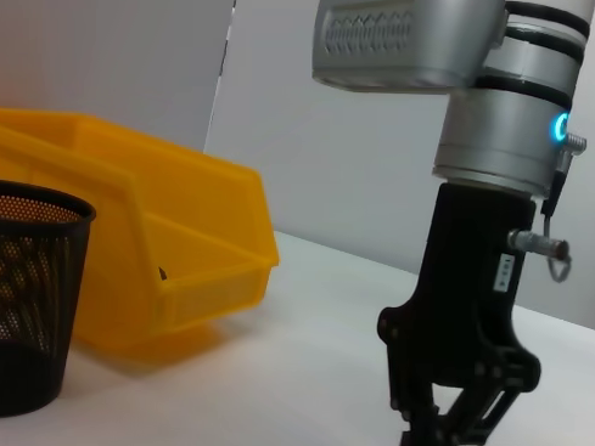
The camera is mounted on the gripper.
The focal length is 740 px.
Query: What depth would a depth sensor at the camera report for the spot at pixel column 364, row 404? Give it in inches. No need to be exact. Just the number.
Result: 19
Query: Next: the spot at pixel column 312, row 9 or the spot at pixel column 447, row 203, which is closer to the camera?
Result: spot at pixel column 447, row 203
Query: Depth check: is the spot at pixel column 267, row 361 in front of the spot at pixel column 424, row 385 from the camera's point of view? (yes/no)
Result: no
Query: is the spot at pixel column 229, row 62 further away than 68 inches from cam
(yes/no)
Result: no
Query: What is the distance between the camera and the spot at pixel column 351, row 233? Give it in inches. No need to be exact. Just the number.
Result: 35
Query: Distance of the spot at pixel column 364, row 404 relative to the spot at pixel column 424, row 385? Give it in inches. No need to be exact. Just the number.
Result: 6
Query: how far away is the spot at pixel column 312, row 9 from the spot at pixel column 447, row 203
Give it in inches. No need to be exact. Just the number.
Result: 23
